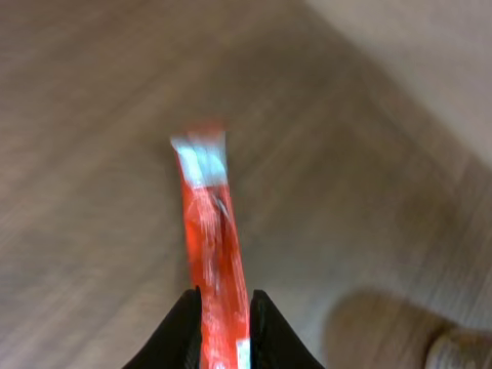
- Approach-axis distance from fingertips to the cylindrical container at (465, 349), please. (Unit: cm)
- 6.4 cm
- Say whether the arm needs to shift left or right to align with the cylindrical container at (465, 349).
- Right
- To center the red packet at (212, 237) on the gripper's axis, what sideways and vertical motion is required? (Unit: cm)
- 0.8 cm left, 2.6 cm down
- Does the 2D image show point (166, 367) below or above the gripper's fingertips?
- Below
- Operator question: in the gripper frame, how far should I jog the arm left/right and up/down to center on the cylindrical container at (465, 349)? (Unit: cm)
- 14.0 cm right, 9.7 cm down
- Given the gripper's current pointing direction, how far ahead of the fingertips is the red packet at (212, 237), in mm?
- 74 mm
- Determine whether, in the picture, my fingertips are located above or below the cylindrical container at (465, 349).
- Above
